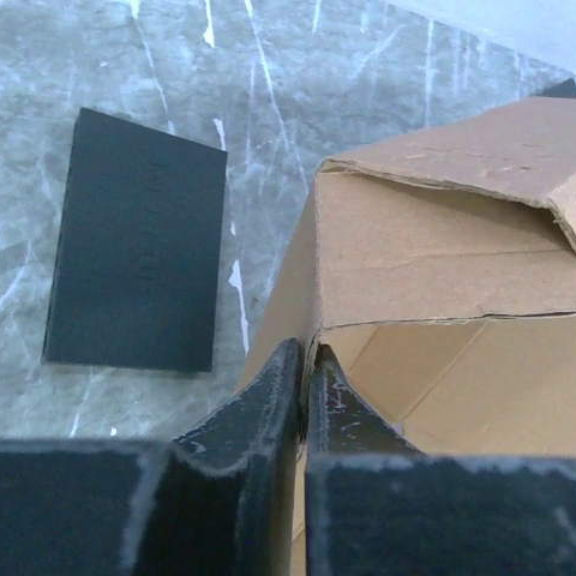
1. with the black rectangle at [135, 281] stationary, does the gripper need to move left to line up with it? True or false?
true
2. what side of the gripper is the box at [520, 275] on, horizontally speaking, in this image?
right
3. If the gripper picked up the box at [520, 275], would it bring it closer to the camera or farther from the camera to place it at the black rectangle?
farther
